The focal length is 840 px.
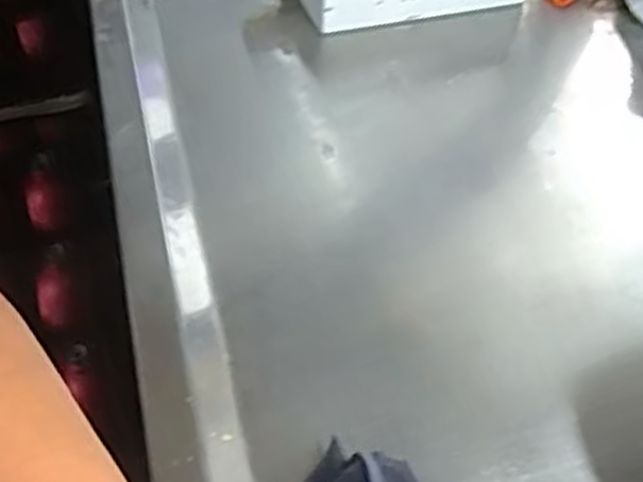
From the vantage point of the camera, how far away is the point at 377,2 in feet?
2.024

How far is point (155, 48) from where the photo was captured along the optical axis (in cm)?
66.4

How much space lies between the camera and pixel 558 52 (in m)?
0.724

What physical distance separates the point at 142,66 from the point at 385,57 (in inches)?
7.43

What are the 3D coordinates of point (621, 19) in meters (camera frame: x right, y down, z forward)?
(0.243, -0.179, 0.669)

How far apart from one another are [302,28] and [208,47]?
75 mm

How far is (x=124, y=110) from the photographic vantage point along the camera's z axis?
0.535 meters

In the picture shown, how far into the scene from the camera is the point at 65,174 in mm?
1103

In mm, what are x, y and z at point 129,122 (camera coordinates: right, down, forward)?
(-119, -74, 538)

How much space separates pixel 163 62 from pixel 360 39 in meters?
0.157

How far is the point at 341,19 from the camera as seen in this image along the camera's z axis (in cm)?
61.8

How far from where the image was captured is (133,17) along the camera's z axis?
0.647m

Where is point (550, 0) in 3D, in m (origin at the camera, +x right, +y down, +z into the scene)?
(0.190, -0.200, 0.692)

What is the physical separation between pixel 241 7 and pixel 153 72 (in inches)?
3.40

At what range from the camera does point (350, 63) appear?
66.0 cm

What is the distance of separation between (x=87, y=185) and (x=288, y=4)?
0.541 meters

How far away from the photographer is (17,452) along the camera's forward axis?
0.794ft
